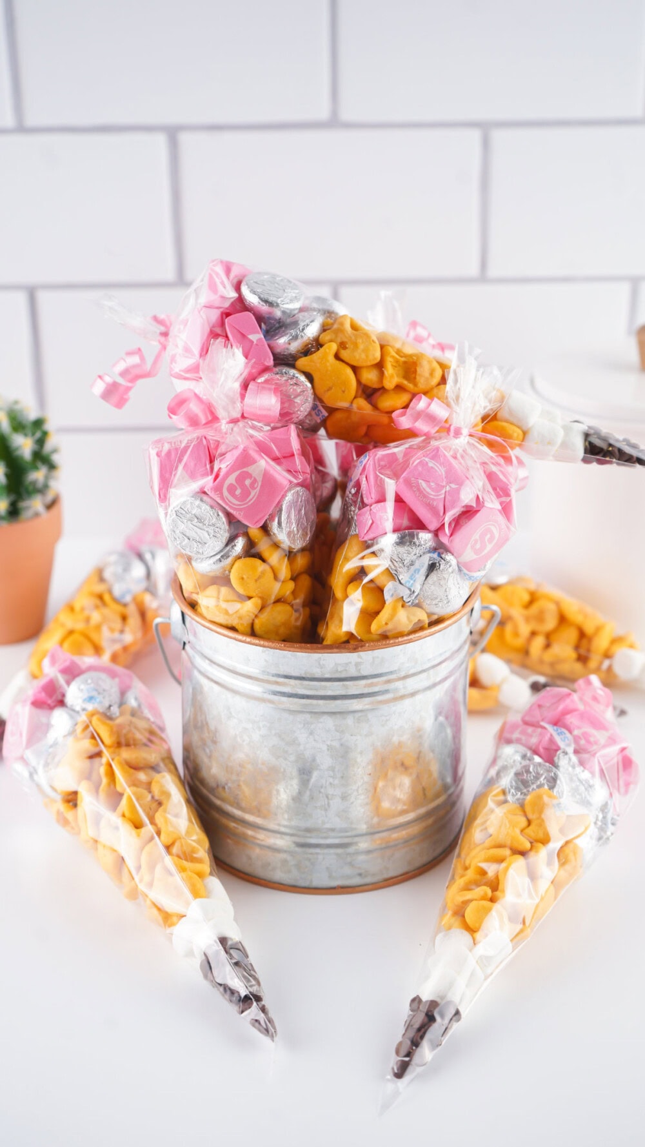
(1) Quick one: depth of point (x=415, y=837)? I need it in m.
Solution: Its depth is about 0.583 metres.
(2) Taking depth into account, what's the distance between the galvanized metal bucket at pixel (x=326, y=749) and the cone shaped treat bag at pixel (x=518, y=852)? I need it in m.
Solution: 0.078 metres
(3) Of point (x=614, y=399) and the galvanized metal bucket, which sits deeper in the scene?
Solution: The farther one is point (x=614, y=399).
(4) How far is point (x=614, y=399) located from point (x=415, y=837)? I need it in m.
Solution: Best guess: 0.226 metres.
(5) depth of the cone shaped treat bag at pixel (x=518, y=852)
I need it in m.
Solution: Close to 0.548 metres.
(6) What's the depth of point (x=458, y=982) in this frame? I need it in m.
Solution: The depth is 0.513 metres.
